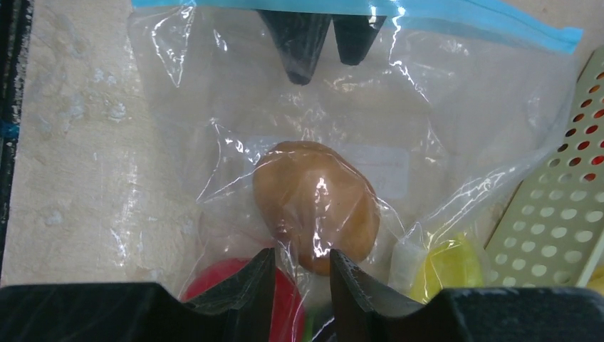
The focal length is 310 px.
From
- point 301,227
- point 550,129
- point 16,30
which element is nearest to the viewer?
point 301,227

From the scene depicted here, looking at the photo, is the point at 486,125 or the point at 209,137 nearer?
the point at 209,137

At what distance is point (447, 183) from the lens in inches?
9.86

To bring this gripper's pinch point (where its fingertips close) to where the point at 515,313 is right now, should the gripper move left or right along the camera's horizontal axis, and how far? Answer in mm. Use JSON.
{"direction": "right", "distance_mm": 24}

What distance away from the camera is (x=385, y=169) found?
238 millimetres

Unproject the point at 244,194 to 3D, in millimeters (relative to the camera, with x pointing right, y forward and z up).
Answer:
(-43, 214, -14)

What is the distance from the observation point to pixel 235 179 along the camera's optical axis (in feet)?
0.698

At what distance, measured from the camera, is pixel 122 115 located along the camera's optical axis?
0.651 ft

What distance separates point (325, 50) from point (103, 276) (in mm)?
216

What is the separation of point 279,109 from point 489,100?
0.585 ft

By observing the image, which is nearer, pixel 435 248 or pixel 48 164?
pixel 48 164

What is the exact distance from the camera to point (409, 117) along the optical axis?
9.54 inches

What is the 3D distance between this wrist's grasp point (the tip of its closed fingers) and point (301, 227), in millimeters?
13

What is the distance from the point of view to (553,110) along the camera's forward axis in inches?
10.54

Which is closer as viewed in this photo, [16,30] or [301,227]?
[301,227]

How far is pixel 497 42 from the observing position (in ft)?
0.845

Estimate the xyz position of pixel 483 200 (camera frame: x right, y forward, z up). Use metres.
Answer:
(0.147, 0.257, -0.021)

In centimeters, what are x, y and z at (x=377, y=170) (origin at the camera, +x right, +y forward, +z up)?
(5.3, 23.6, 0.3)

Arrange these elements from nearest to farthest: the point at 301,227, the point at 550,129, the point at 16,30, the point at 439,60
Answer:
the point at 301,227 → the point at 16,30 → the point at 439,60 → the point at 550,129

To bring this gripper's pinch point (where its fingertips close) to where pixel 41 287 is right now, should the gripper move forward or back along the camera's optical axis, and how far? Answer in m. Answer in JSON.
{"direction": "back", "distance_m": 0.112}

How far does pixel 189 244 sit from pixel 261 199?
78 mm

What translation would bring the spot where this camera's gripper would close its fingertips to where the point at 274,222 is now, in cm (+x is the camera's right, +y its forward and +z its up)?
(-1.5, 1.4, 1.1)

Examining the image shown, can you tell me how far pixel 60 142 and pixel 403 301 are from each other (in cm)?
21.7

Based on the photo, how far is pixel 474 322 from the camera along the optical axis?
0.103ft

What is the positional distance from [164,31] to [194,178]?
0.099 m

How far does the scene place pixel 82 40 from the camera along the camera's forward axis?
0.632 feet

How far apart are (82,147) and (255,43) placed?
13.2 cm
